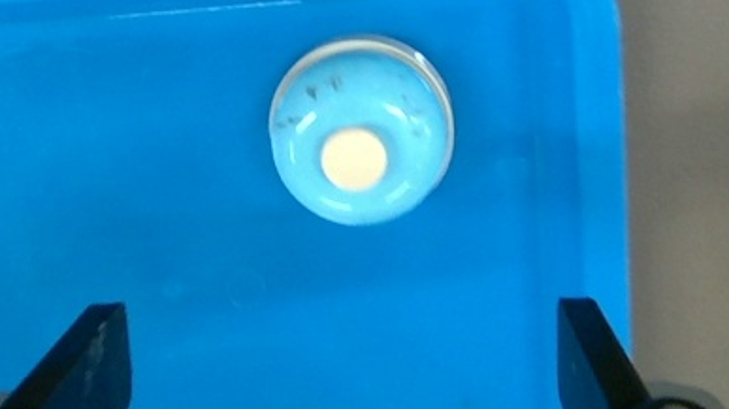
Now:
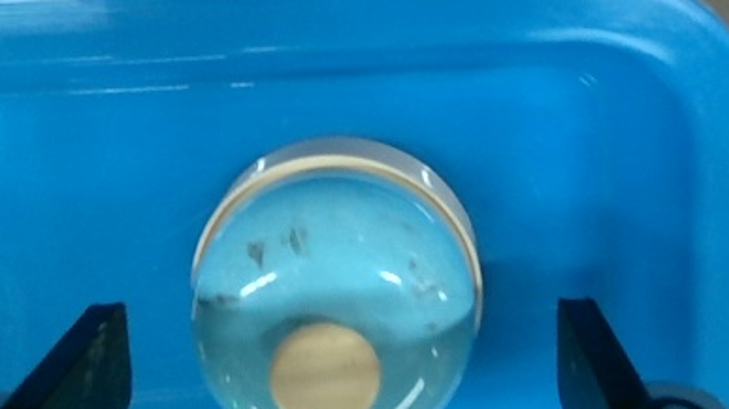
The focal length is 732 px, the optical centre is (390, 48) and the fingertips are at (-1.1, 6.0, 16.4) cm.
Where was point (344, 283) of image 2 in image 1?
[365, 106]
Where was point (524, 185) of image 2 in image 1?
[479, 68]
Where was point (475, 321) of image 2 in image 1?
[447, 154]
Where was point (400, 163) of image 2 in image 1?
[400, 46]
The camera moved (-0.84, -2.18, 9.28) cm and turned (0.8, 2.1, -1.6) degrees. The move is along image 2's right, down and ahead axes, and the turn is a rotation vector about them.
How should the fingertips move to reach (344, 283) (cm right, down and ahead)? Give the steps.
Same point in image 1: (365, 106)
Lens distortion: small
With the camera's turn undone = (365, 106) rotated by (-0.8, -2.1, 1.6) degrees = (336, 115)
Parallax in y = 115 - 283 = -168 px
Pixels from centre = 115 - 48 = 67 px
Depth = (focal length * move down - pixels from centre * move ahead) / parallax = (732 * (-2.18) - 67 * 9.28) / (-168) = (-1595.76 - 621.76) / (-168) = -2217.52 / (-168) = 13.2 cm
Right of the camera = (x - centre x) * depth / focal length = (344 - 390) * 13.2 / 732 = -0.8 cm
Down from the camera = (y - centre y) * depth / focal length = (283 - 48) * 13.2 / 732 = 4.2 cm
From the fingertips = (right, down, depth) - fingertips = (-0.8, 4.2, 13.2) - (-1.1, 6.0, 16.4) = (0.3, -1.8, -3.2) cm
Is that point where the fingertips would close? no
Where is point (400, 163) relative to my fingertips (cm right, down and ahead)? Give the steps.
Same point in image 1: (400, 46)
Lens distortion: small
With the camera's turn undone = (400, 46) rotated by (-0.8, -2.1, 1.6) degrees = (373, 56)
Parallax in y = 56 - 163 = -107 px
Pixels from centre = 56 - 48 = 8 px
Depth = (focal length * move down - pixels from centre * move ahead) / parallax = (732 * (-2.18) - 8 * 9.28) / (-107) = (-1595.76 - 74.24) / (-107) = -1670 / (-107) = 15.6 cm
Right of the camera = (x - centre x) * depth / focal length = (400 - 390) * 15.6 / 732 = 0.2 cm
Down from the camera = (y - centre y) * depth / focal length = (163 - 48) * 15.6 / 732 = 2.5 cm
From the fingertips = (right, down, depth) - fingertips = (0.2, 2.5, 15.6) - (-1.1, 6.0, 16.4) = (1.3, -3.5, -0.8) cm
Is that point where the fingertips would close? no
